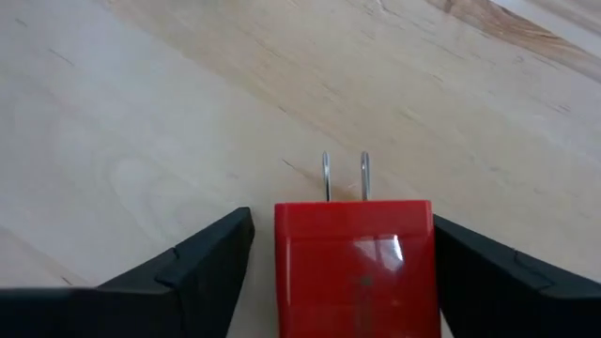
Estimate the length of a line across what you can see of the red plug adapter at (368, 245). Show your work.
Actual size ≈ 3.6 cm
Edges: (275, 245), (434, 245)
Apparent size = 434 − 275 = 159 px
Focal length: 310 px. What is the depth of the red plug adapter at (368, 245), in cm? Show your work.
Distance from the camera = focal length × actual size / apparent size = 310 × 3.6 / 159 = 7.0 cm
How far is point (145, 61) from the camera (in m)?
0.081
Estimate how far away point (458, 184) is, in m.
0.078
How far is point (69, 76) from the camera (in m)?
0.079
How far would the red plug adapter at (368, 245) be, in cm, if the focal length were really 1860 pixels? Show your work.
Distance from the camera = focal length × actual size / apparent size = 1860 × 3.6 / 159 = 42.1 cm
